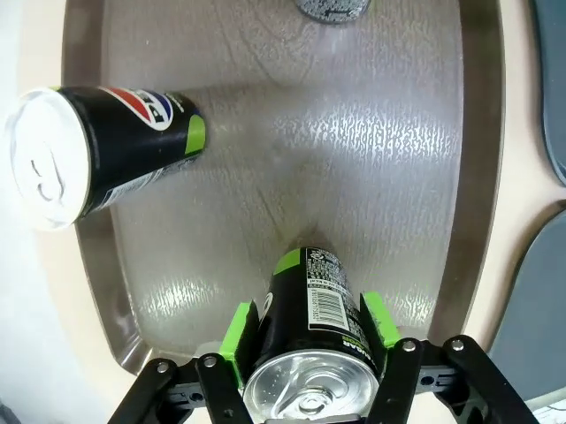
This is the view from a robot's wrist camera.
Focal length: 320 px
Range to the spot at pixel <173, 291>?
Roughly 23.2 cm.
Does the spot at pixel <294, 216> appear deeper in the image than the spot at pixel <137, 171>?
yes
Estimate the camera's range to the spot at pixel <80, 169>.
8.6 cm from the camera.
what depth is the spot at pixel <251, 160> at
Roughly 19.9 cm.
